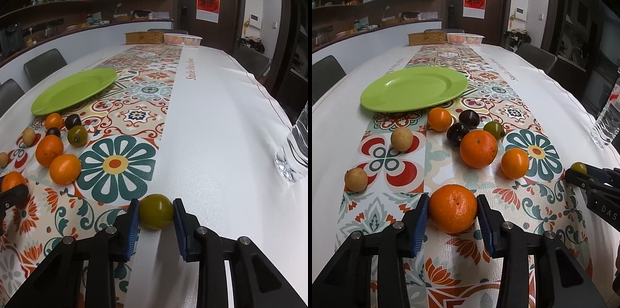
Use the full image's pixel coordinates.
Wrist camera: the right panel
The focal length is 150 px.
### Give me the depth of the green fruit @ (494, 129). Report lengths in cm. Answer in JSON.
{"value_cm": 17.7}

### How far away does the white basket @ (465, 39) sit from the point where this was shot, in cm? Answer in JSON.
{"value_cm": 76.3}

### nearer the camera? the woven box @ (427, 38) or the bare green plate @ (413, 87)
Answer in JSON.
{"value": "bare green plate"}

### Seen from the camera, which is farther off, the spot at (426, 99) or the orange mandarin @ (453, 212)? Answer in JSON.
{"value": "spot at (426, 99)"}

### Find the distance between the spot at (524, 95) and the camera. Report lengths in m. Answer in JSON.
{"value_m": 0.309}

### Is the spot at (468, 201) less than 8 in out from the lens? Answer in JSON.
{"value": true}

